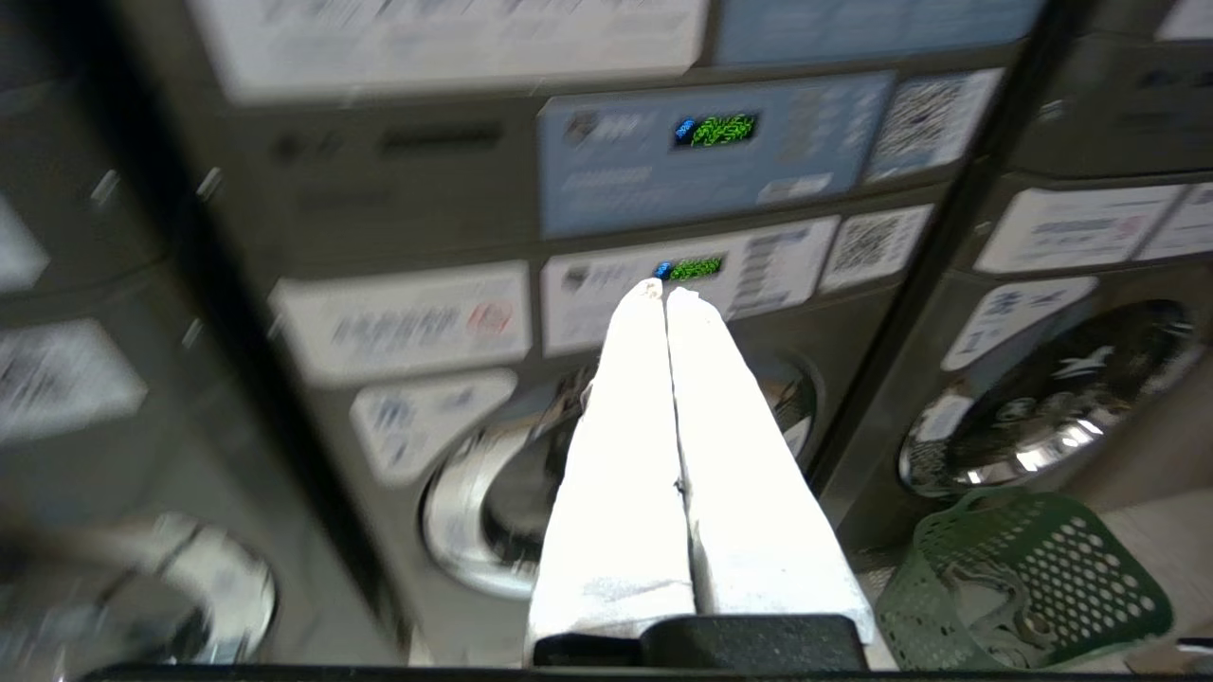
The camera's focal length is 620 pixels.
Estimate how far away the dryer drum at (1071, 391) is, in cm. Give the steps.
True size ≈ 49.5 cm
Edge pixels: (898, 471), (1192, 336)
Size in pixels = √((1192 − 898)² + (471 − 336)²) = 324 px
Depth = focal length × true size / size in pixels = 620 × 49.5 / 324 = 94.7 cm
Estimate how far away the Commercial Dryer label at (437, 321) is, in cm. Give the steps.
True size ≈ 19.9 cm
Edge pixels: (285, 335), (529, 314)
Size in pixels = √((529 − 285)² + (335 − 314)²) = 245 px
Depth = focal length × true size / size in pixels = 620 × 19.9 / 245 = 50.4 cm
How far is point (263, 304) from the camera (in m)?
0.494
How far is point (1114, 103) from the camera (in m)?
0.563
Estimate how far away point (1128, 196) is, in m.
0.653
